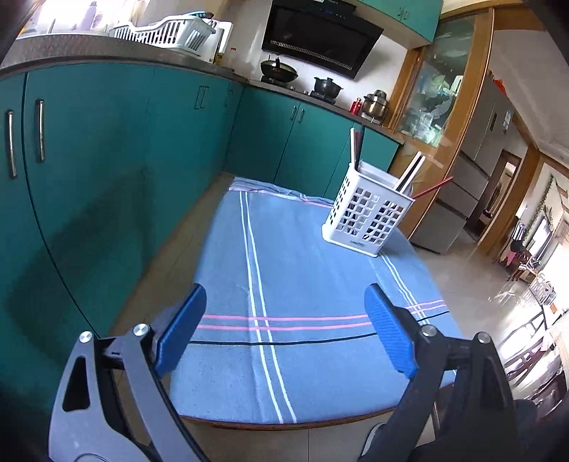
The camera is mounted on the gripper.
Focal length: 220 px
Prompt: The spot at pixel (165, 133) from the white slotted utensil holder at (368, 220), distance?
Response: 0.633 meters

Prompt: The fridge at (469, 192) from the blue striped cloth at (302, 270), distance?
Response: 2.034 meters

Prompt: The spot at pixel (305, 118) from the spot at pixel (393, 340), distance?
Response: 1.575 meters

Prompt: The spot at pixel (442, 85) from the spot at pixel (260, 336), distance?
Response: 1.817 meters

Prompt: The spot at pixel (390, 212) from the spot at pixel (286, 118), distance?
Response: 1.275 meters

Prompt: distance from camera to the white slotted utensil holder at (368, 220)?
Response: 0.411 meters

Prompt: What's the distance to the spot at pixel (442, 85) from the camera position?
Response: 1.023 meters

